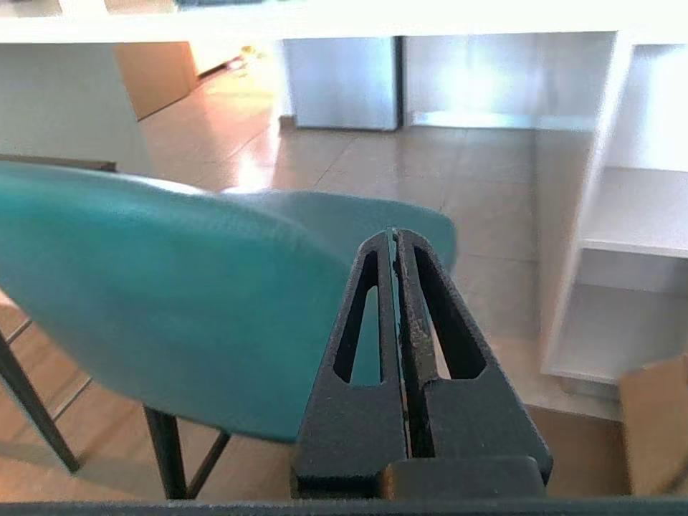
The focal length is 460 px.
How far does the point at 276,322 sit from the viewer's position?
0.30m

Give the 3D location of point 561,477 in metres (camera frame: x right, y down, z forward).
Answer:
(0.449, 0.453, 0.930)

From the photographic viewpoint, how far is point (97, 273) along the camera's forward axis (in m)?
0.29

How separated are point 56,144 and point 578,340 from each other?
63.61 inches

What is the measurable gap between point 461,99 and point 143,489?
2.26 meters

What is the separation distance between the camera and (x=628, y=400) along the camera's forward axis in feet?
2.91

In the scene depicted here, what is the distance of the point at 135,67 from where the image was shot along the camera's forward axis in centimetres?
312.2

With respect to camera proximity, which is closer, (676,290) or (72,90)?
(676,290)

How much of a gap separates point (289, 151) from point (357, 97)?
482mm

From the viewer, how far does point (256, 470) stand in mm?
1018

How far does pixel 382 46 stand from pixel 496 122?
731 millimetres

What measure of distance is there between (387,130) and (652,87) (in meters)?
1.77

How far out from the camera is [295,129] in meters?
2.77

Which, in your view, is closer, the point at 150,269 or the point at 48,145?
the point at 150,269

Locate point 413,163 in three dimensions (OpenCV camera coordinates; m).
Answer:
(0.335, -0.454, 2.221)

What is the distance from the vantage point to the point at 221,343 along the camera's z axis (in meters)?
0.32

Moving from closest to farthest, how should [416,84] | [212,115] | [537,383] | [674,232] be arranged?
[674,232] < [537,383] < [416,84] < [212,115]

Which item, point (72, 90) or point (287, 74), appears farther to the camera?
point (287, 74)

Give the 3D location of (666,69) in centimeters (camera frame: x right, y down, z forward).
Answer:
(63.3, -36.9, 87.9)

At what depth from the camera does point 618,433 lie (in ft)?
3.25

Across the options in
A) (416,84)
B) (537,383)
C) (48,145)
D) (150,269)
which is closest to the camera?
(150,269)

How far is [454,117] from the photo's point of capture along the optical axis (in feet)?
8.32

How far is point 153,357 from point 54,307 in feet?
0.27
